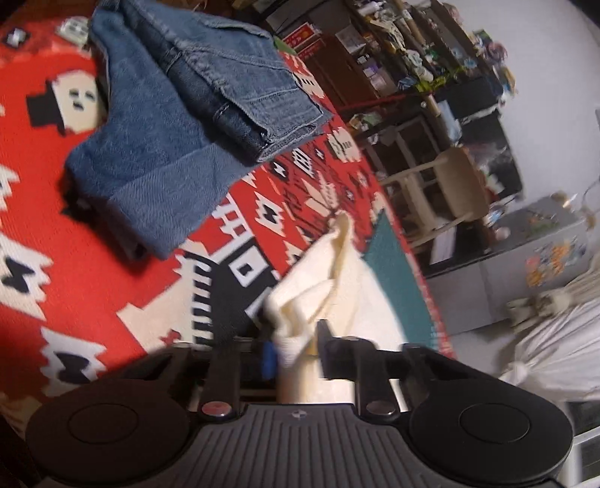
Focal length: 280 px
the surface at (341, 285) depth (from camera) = 22.6 centimetres.
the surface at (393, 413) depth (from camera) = 5.5 centimetres.
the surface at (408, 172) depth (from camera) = 116.3 centimetres.
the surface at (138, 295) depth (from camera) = 11.8 centimetres.
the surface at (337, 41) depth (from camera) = 131.1 centimetres.
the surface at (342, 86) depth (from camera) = 142.7 centimetres.
